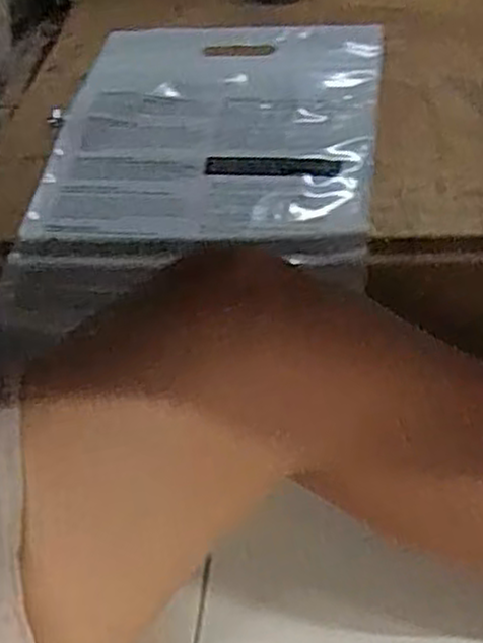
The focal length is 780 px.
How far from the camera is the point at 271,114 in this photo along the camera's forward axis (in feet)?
2.381

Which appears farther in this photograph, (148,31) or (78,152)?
(148,31)

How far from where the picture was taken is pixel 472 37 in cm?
75.6

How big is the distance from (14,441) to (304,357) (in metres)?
0.136

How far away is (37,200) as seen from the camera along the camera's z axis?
0.685 meters

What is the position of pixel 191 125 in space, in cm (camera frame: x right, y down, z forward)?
(-4.8, -18.9, 73.4)

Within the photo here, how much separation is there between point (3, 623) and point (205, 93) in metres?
0.550

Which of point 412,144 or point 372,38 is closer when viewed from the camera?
point 412,144

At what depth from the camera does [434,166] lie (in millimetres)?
651

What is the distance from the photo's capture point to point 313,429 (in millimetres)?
374

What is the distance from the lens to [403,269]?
1.959 ft

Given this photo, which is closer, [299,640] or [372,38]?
[299,640]

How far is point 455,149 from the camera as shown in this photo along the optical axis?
660 millimetres

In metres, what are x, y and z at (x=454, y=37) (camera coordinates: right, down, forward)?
(0.214, -0.287, 0.756)

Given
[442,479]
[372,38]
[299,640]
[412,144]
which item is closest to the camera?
[442,479]

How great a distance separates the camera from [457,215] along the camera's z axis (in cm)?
62.3

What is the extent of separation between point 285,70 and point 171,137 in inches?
5.67

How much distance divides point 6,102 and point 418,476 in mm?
617

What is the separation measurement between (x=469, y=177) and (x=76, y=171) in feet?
1.138

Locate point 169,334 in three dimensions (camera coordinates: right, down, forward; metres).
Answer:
(-0.033, 0.005, 0.369)

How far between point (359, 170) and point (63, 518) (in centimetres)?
41.9

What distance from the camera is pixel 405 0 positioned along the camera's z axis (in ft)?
2.651

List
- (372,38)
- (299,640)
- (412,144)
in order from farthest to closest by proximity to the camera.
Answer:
(372,38)
(412,144)
(299,640)
